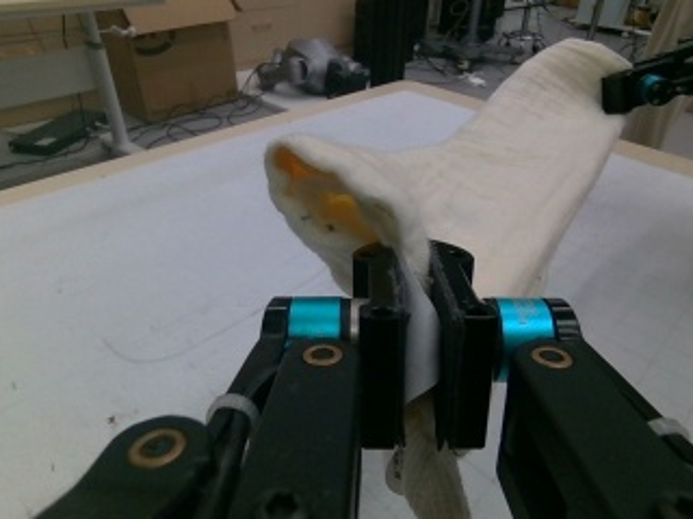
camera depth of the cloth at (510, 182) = 19.8 centimetres.
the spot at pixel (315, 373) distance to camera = 6.7 centimetres.
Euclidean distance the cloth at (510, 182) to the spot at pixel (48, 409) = 23.1 centimetres.
